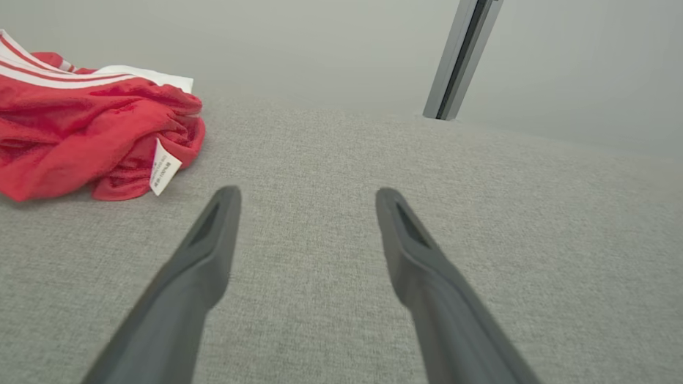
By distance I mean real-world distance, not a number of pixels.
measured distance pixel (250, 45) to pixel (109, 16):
261 mm
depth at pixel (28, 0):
581 mm
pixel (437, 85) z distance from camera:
693 mm
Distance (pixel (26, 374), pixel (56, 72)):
215 mm
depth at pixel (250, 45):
640 mm
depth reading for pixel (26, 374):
141 mm
